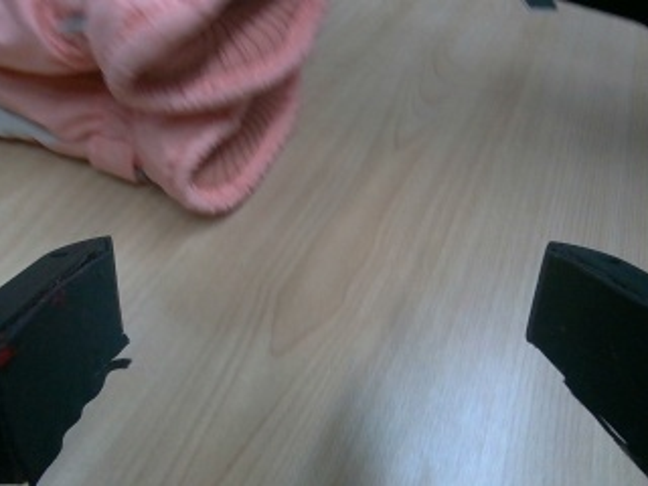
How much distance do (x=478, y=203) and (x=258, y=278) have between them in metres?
0.111

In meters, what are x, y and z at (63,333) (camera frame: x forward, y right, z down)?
(0.066, -0.042, 0.014)

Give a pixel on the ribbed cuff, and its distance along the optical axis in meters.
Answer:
(209,132), 0.165 meters

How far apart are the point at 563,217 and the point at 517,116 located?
7.6 cm

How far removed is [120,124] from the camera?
17.4 centimetres

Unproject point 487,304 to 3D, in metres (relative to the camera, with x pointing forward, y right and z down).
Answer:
(0.178, 0.063, 0.024)

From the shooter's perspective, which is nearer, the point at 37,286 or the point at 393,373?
the point at 37,286

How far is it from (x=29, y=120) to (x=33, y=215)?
1.82 inches

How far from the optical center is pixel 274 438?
0.442ft

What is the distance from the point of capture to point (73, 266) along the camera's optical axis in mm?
71

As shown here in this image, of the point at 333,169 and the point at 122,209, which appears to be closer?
the point at 122,209

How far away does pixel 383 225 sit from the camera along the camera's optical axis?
19.4 centimetres

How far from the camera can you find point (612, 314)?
0.074 meters

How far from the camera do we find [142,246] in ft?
0.554

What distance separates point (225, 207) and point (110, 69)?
0.067 m

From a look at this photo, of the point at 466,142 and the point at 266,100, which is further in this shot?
the point at 466,142

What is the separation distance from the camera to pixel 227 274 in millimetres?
168

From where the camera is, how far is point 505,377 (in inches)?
6.30
